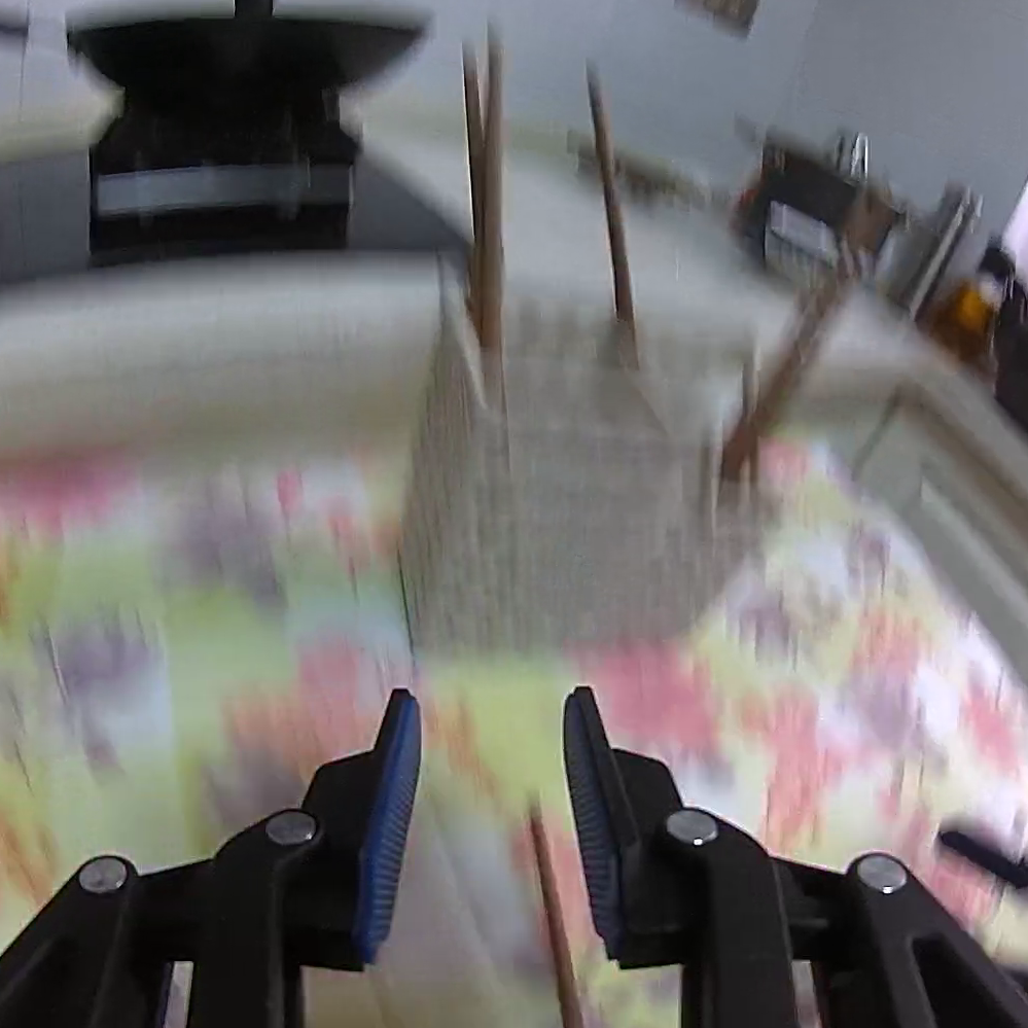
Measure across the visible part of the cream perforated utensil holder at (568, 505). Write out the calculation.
Real size ≈ 14.3 cm
Edge pixels: (579, 645), (595, 319)
Size in pixels = √((595 − 579)² + (645 − 319)²) = 326 px
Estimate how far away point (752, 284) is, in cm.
56.0
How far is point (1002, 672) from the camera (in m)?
0.387
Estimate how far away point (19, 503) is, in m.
0.277
